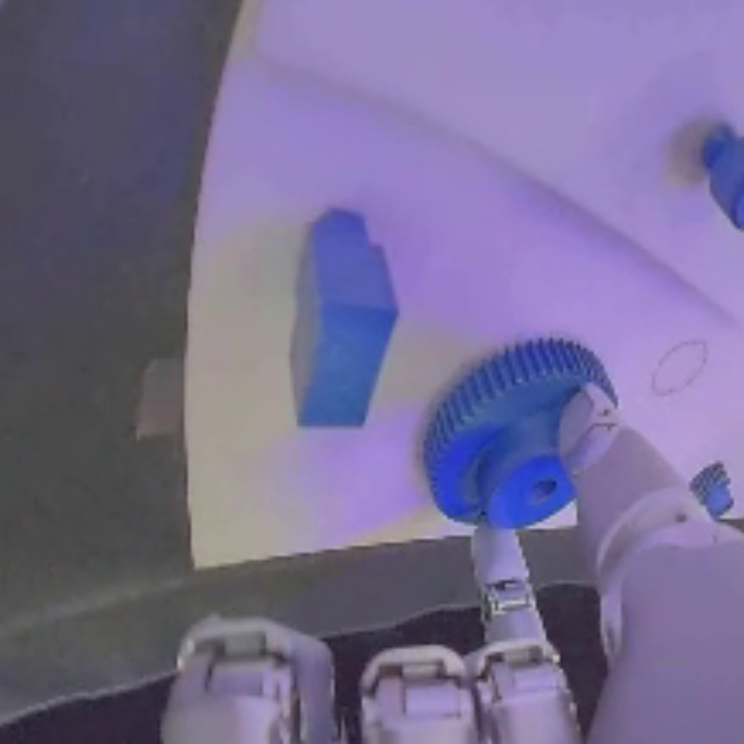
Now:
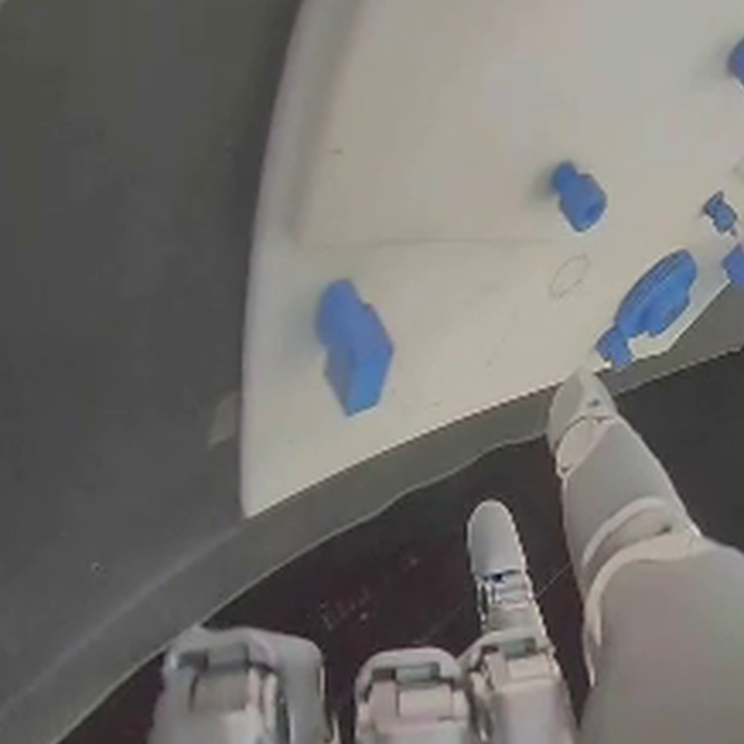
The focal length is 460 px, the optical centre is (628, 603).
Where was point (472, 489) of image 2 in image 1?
hidden
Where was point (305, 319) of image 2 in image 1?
[282, 259]
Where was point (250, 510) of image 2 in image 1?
[202, 557]
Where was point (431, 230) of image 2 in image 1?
[500, 144]
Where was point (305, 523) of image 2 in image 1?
[294, 606]
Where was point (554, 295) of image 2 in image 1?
[658, 390]
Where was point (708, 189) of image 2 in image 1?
out of view
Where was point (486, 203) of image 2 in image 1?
[595, 138]
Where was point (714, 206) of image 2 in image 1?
out of view
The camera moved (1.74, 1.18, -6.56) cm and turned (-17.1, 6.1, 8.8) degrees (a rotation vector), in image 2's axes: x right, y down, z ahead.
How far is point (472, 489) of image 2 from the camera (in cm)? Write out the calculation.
In image 1: hidden, so can't triangulate
Depth: about 76.2 cm
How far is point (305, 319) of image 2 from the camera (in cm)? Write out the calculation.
In image 1: (282, 259)
Lens distortion: too large to triangulate
Depth: about 10.2 cm
